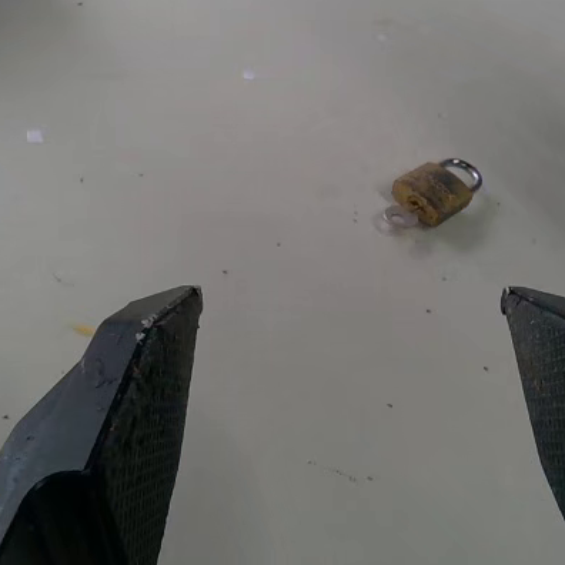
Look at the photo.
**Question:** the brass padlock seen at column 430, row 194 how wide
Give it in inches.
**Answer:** roughly 0.9 in

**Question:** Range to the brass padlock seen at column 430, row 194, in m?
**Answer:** roughly 0.218 m

